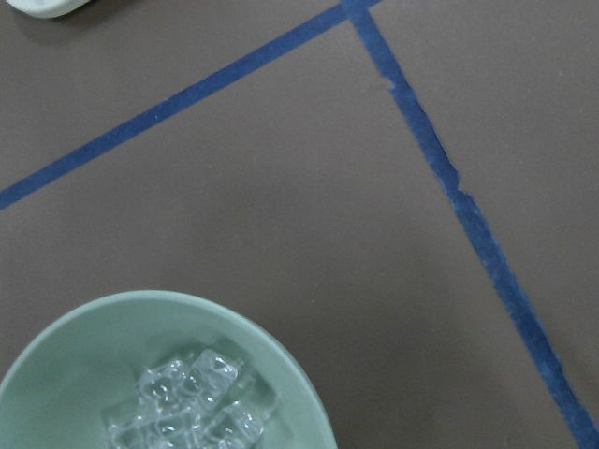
Input: How much is the distance from the surface at [570, 80] to the surface at [203, 52]?
Output: 17 cm
Input: Give the depth of the surface at [498, 288] relative to the camera.
Output: 18 cm
Input: please estimate depth for the surface at [570, 80]
Output: 19 cm
Input: Tell me how far into the scene the surface at [203, 52] sits, measured from the camera.
Output: 22 cm
Input: Need to know how much deeper the surface at [545, 129] is than the surface at [177, 301].
Output: 4 cm
